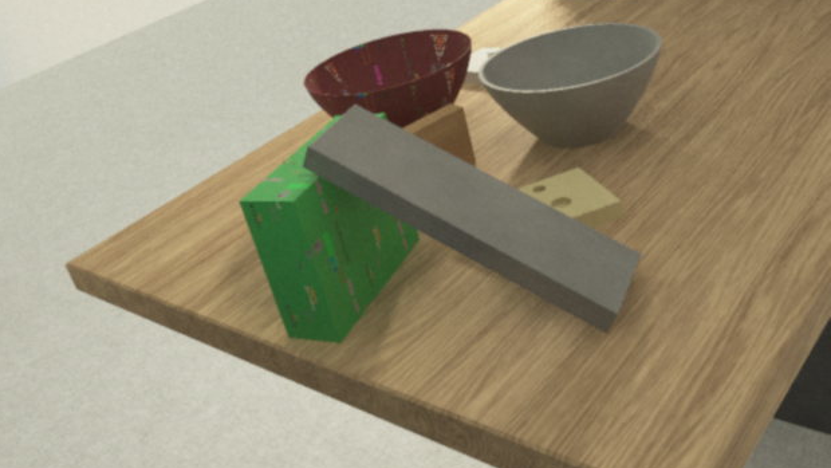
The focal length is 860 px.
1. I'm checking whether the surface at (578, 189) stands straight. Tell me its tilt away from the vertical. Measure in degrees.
90
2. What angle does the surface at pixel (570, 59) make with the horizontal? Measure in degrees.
61
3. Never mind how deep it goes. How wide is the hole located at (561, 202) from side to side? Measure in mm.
15
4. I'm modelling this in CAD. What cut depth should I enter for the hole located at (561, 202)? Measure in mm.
5
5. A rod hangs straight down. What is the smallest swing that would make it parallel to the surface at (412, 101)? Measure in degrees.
26
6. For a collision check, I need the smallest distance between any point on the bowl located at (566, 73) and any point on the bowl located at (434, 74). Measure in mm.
17
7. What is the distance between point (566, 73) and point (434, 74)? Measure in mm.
132
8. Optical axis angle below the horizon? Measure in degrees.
28
